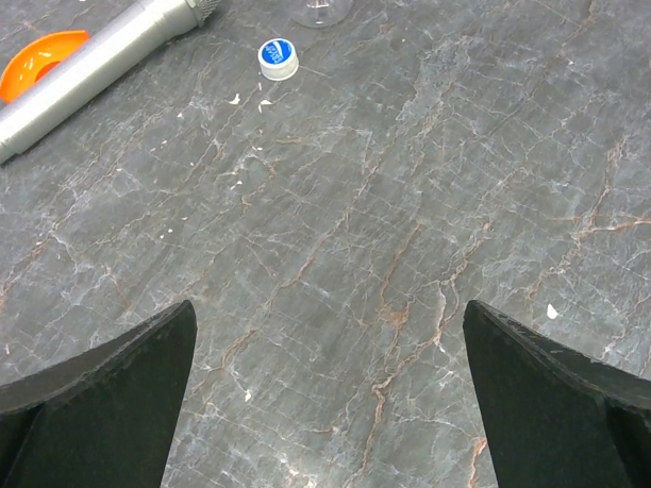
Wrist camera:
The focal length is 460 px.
If you ran np.flipud on the photo, which side would the silver cylinder seen at (154, 20) appear on, right or left? Left.
Suppose each object is pasted where the other one was. Is the white cap seen at (277, 53) now to the right or left of the silver cylinder seen at (154, 20)? Left.
